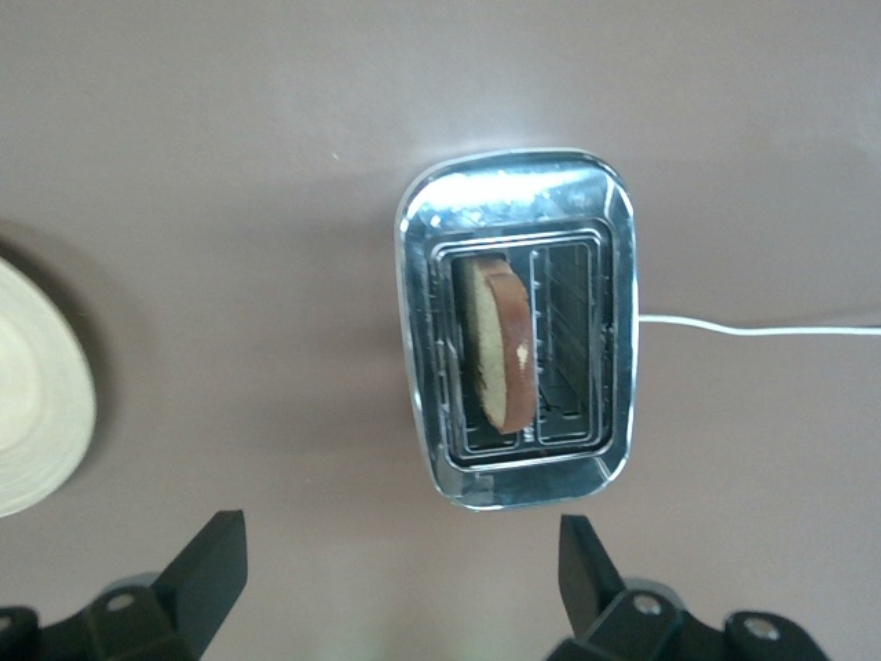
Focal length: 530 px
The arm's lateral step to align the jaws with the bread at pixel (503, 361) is 5 cm to the right.
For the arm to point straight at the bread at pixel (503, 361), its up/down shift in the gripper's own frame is 3 cm up.
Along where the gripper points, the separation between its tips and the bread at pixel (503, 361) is 14 cm.
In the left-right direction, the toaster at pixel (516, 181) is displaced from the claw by 6 cm to the right.
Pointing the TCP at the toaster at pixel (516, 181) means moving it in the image up.
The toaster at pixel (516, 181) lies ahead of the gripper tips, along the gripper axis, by 17 cm.
